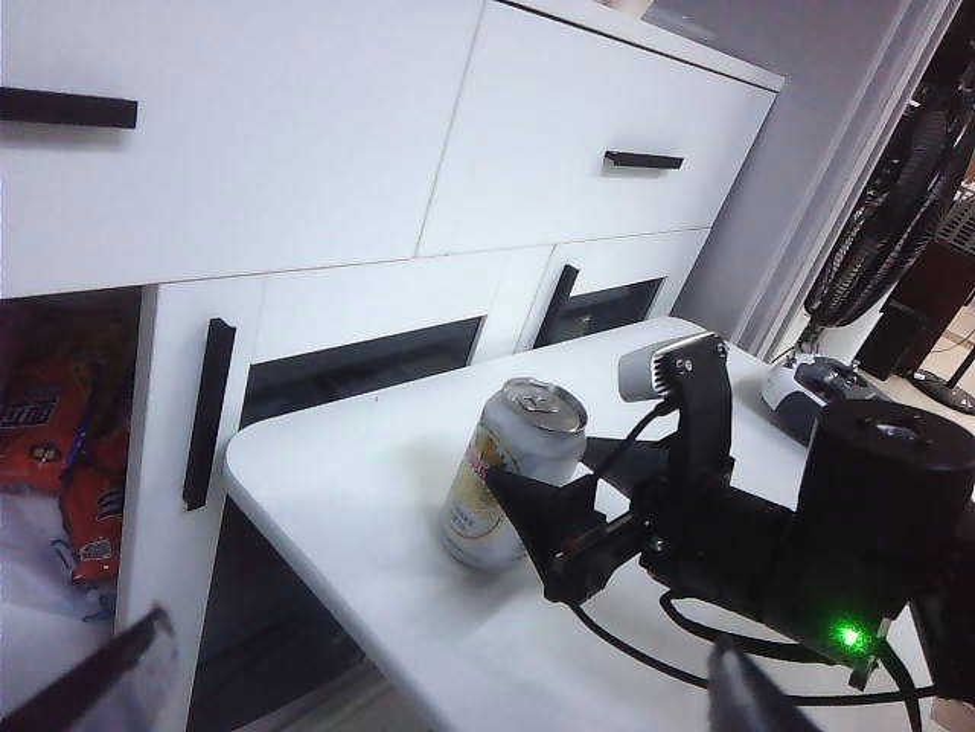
1. How far is the can at x=497, y=438 in front of your fingers, counting only the gripper's forward direction? I need it in inches.
About 10.1 inches.
2. State the lateral offset of the can at x=497, y=438 with respect to the gripper tips. I need it in inches.
0.2 inches right.
